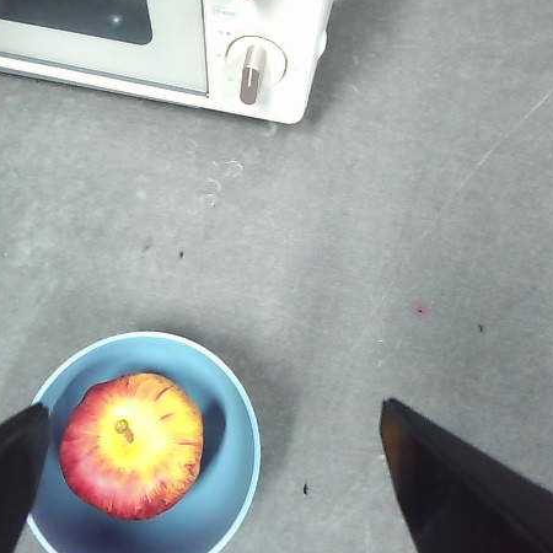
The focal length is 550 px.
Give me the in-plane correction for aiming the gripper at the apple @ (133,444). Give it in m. left 0.040, then down 0.095
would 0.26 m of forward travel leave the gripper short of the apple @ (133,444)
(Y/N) N
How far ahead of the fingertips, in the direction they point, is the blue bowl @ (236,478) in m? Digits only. 0.125
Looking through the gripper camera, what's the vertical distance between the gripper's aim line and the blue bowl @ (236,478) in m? down 0.123
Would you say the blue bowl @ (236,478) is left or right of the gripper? right
